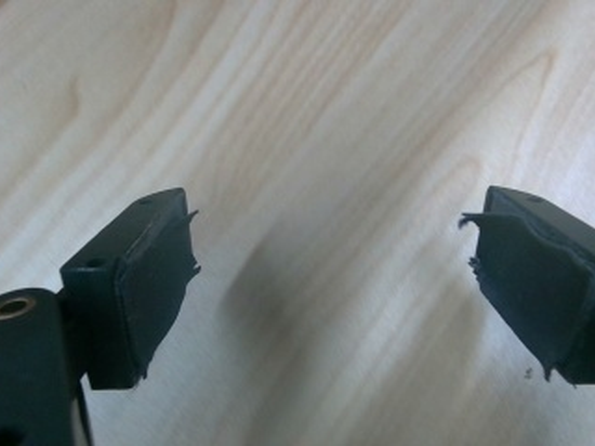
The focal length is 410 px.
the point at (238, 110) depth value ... 136 mm
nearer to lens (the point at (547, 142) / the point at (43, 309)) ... the point at (43, 309)
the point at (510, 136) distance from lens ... 124 mm
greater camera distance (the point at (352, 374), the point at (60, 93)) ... the point at (60, 93)
